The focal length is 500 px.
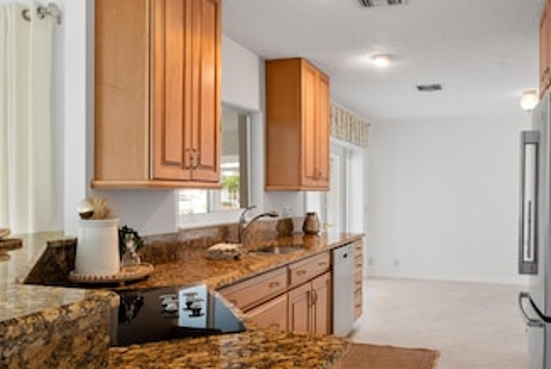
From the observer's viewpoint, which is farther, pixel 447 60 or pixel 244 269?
pixel 447 60

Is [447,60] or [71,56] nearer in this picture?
[71,56]

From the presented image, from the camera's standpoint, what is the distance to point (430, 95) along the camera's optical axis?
5371 mm

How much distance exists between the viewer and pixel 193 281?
224 cm

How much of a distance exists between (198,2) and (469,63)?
8.12ft

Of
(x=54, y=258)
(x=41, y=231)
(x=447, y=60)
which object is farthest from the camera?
(x=447, y=60)

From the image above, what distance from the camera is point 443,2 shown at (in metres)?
2.79

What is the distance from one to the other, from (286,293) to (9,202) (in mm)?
1589

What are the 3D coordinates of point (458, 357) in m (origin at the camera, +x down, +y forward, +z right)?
(1.35, 3.70, 1.43)

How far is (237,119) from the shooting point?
4.14 meters

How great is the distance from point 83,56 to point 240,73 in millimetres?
1580

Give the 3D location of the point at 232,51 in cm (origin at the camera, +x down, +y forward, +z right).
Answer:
(-97, 371, -30)

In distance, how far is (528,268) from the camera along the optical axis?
8.07 ft

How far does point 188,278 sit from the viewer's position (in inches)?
91.8

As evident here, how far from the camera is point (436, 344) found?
406 centimetres

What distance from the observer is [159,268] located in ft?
8.84

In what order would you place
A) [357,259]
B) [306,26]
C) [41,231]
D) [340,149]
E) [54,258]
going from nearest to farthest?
[54,258]
[41,231]
[306,26]
[357,259]
[340,149]

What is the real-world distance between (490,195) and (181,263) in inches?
207

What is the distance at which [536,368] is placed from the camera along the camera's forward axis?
7.58 ft

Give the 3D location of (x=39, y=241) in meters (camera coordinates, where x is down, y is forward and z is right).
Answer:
(0.25, 2.32, -1.04)

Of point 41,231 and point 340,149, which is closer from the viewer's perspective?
point 41,231

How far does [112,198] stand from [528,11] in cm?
259

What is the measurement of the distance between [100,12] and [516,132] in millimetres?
5844
